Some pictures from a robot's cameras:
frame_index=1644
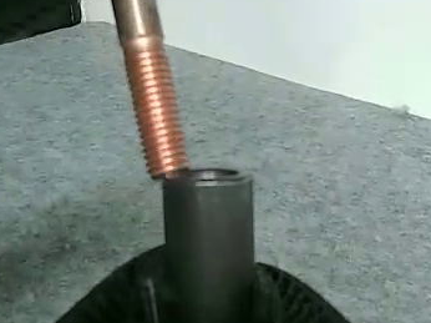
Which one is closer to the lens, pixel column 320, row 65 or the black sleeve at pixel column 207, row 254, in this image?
The black sleeve at pixel column 207, row 254
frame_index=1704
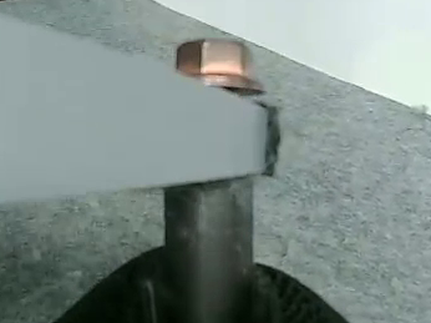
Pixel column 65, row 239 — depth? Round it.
Approx. 31 centimetres
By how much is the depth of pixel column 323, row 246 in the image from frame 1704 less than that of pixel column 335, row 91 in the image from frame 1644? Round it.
21 centimetres
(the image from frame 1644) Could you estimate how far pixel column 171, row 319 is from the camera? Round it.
Approx. 11 centimetres
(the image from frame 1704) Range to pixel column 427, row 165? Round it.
Approx. 41 centimetres
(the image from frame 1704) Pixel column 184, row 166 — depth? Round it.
Approx. 9 centimetres
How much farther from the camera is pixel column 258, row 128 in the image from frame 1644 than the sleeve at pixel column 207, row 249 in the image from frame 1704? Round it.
36 centimetres
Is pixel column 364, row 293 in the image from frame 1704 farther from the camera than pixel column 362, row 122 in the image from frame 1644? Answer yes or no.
No
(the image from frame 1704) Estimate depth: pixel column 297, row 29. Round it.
Approx. 55 centimetres
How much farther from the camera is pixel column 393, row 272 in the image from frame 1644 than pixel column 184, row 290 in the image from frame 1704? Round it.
20 centimetres
